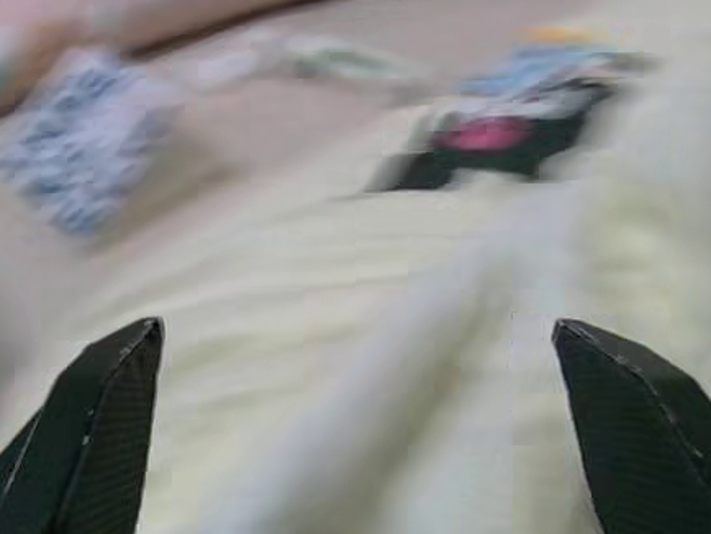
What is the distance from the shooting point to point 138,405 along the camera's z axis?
9.8 centimetres

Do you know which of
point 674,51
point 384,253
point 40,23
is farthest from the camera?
point 40,23

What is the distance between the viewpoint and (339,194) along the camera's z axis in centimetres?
35.9

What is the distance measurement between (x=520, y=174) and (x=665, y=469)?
0.284 meters

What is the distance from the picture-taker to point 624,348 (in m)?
0.102

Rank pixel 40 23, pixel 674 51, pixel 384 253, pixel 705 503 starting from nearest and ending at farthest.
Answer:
1. pixel 705 503
2. pixel 384 253
3. pixel 674 51
4. pixel 40 23

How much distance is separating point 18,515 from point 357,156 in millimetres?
357

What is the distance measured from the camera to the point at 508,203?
330mm

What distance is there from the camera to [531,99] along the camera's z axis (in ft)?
1.363

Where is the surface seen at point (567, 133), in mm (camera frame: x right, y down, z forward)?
(118, -75, 378)

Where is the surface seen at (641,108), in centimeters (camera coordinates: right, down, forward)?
(16.3, -9.1, 39.1)

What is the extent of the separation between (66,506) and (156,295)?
248mm

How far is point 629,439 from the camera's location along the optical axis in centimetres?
9.3

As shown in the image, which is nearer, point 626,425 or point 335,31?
point 626,425

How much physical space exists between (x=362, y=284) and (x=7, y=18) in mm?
635

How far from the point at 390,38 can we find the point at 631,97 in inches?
13.82

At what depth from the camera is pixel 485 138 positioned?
0.391 metres

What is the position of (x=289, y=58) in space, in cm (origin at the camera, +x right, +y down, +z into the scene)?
(-6.7, -21.1, 66.4)

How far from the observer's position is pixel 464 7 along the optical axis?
73.9 centimetres

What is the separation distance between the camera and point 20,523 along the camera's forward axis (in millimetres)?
66

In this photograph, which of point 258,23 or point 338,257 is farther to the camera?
point 258,23

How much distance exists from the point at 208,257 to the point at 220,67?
0.420 metres

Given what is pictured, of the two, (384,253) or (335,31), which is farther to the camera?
(335,31)
